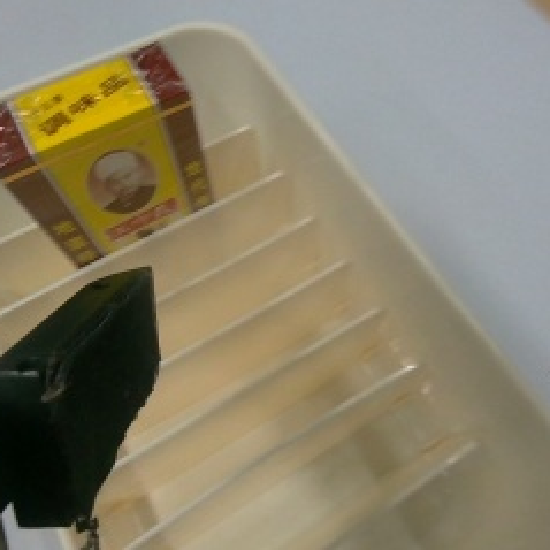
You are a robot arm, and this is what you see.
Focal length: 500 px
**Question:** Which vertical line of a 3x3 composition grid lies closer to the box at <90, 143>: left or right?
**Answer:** left

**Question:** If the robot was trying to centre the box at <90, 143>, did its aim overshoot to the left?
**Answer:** no

